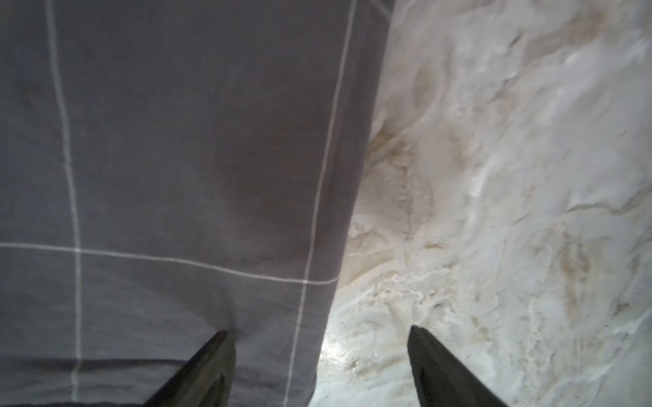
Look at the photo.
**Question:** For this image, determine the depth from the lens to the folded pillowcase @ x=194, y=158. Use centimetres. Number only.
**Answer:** 8.5

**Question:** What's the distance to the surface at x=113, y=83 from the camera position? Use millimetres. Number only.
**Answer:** 72

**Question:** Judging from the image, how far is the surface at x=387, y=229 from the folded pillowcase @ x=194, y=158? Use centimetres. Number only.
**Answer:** 9.3

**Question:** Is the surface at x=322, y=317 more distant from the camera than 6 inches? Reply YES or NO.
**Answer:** NO

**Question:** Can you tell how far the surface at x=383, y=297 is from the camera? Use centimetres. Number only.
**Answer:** 13.0

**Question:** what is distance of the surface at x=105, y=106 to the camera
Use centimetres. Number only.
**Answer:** 7.4

